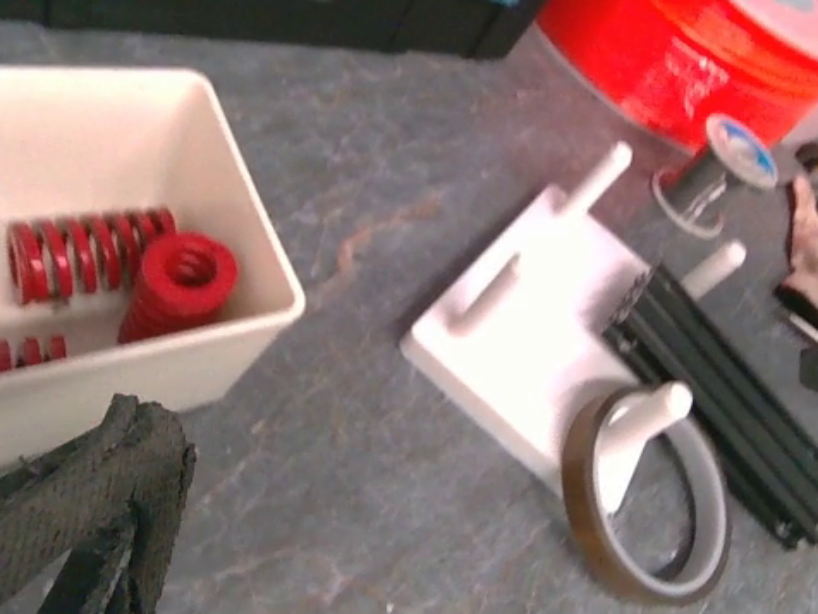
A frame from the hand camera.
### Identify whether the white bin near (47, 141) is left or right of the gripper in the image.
It's left for the white bin near (47, 141).

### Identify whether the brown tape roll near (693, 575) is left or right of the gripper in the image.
It's right for the brown tape roll near (693, 575).

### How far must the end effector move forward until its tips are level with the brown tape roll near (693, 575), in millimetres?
Around 137 millimetres to go.

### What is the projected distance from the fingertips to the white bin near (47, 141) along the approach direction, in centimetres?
Approximately 15.3 centimetres.

